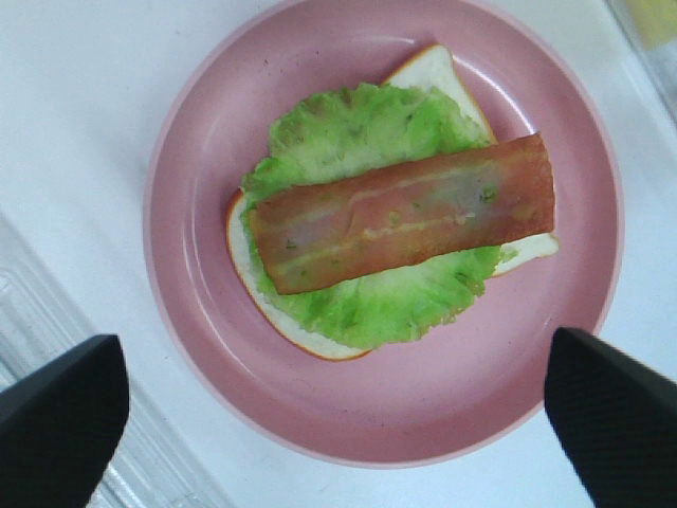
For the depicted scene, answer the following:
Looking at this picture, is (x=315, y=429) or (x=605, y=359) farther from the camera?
(x=315, y=429)

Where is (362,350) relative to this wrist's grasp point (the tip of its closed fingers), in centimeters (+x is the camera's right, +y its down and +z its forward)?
(1.2, 2.3, 11.8)

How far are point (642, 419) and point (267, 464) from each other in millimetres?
211

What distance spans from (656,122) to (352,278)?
17.5cm

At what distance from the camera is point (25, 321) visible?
0.247 m

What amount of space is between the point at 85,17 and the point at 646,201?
0.284 metres

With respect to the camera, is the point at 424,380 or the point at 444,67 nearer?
the point at 444,67

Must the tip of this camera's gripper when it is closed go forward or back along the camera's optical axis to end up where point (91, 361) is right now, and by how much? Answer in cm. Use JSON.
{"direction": "back", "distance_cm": 1.8}

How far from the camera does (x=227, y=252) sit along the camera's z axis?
0.789ft

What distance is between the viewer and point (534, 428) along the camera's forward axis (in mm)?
272

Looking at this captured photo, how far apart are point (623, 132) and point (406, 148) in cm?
12.1

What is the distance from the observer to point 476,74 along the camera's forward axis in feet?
0.795

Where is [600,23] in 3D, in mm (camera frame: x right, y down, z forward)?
(129, -101, 257)

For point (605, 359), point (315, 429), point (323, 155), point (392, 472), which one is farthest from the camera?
point (392, 472)

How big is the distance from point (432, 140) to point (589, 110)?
0.233 ft

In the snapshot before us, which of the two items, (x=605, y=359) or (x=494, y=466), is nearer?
(x=605, y=359)

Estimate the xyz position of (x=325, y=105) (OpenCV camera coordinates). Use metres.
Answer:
(-0.005, -0.053, 0.220)

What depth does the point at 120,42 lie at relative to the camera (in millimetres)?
240

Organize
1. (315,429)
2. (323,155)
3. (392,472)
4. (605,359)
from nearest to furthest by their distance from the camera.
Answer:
(605,359) → (323,155) → (315,429) → (392,472)

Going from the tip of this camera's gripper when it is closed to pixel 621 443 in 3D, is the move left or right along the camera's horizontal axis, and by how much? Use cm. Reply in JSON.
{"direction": "right", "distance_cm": 5.1}

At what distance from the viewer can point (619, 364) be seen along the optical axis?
0.099 m

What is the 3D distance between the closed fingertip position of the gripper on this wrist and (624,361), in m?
0.059

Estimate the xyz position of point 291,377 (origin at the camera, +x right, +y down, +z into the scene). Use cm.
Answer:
(-2.1, 7.0, 24.9)

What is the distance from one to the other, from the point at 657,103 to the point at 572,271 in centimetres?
9.6

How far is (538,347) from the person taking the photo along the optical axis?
256 mm

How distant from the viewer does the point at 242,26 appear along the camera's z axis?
0.699 ft

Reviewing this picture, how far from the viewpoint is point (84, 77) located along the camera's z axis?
24.0cm
